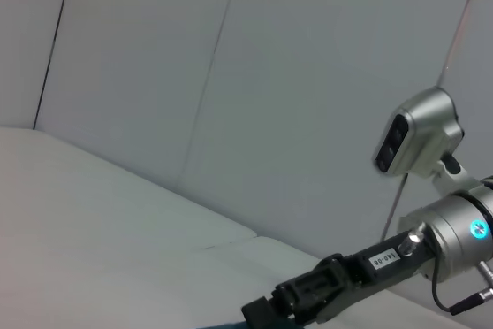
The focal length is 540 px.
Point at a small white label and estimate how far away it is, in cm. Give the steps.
Location: (385, 257)
Edges: (372, 264), (396, 253)
Span in pixels = sqrt((396 - 372)**2 + (264 - 253)**2) = 26 px
Real span ~ 2.4 cm
Distance from the camera = focal length * real span / span in pixels = 540 * 2.4 / 26 = 49.8 cm
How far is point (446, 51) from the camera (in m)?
0.79
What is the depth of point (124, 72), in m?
1.08
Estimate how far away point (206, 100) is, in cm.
99.2
